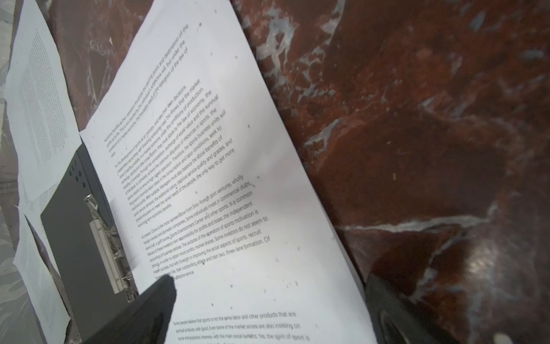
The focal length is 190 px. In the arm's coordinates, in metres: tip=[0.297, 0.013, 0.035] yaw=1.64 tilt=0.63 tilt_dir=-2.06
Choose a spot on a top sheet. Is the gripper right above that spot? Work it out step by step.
Top sheet: pixel (238, 184)
Going straight down, the gripper lands at: (286, 259)
Gap right in the picture: about -0.034 m
Gap up in the picture: about 0.038 m
Picture right, in the arm's axes = (cos(yaw), sin(yaw)) = (cos(1.64), sin(1.64)) = (-0.069, 0.998)
Picture up, in the arm's axes = (-sin(yaw), cos(yaw)) = (-0.998, -0.069)
Move = gap right * picture right + gap up * picture up = -0.034 * (-0.069, 0.998) + 0.038 * (-0.998, -0.069) = (-0.036, -0.037) m
Goal = tip + move = (0.297, 0.013) + (-0.036, -0.037) = (0.261, -0.024) m
Distance to move = sqrt((-0.036)^2 + (-0.037)^2) = 0.052 m
Lined up (within 0.02 m)? 0.052 >= 0.02, so no
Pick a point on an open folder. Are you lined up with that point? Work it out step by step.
Open folder: pixel (68, 238)
Going straight down, the gripper lands at: (286, 259)
Gap right in the picture: about -0.371 m
Gap up in the picture: about -0.078 m (measured in the arm's xy plane; from this camera angle, the point appears above the landing spot)
Picture right, in the arm's axes = (cos(yaw), sin(yaw)) = (cos(1.64), sin(1.64)) = (-0.069, 0.998)
Picture up, in the arm's axes = (-sin(yaw), cos(yaw)) = (-0.998, -0.069)
Move = gap right * picture right + gap up * picture up = -0.371 * (-0.069, 0.998) + (-0.078) * (-0.998, -0.069) = (0.103, -0.365) m
Goal = tip + move = (0.297, 0.013) + (0.103, -0.365) = (0.400, -0.352) m
Distance to move = sqrt(0.103^2 + (-0.365)^2) = 0.379 m
Lined up (within 0.02 m)? 0.379 >= 0.02, so no
